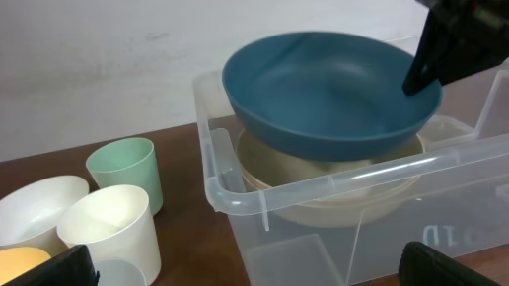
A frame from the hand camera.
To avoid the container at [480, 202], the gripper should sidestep left.
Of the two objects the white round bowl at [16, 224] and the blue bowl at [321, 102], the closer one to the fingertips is the blue bowl.
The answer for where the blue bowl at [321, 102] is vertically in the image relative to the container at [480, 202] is up.
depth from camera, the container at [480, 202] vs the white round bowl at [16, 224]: closer
